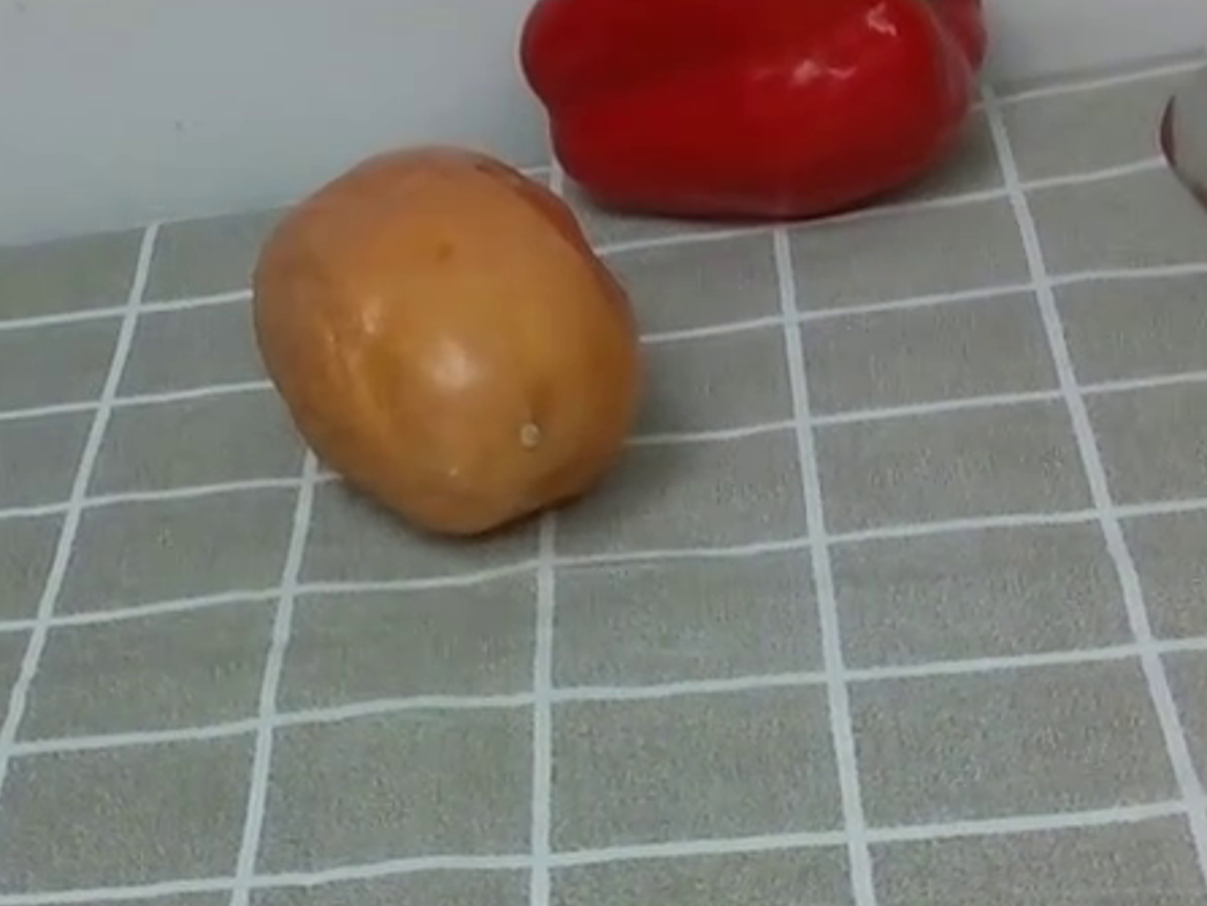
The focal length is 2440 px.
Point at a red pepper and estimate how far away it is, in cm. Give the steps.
Pixel: (750, 47)
Endpoints: (526, 18), (983, 18)
Span in pixels = 983 - 526 = 457 px
Actual span ≈ 9.0 cm
Depth = focal length × actual span / span in pixels = 2440 × 9.0 / 457 = 48.1 cm
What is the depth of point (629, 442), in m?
0.450
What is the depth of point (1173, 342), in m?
0.441
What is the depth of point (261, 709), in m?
0.411
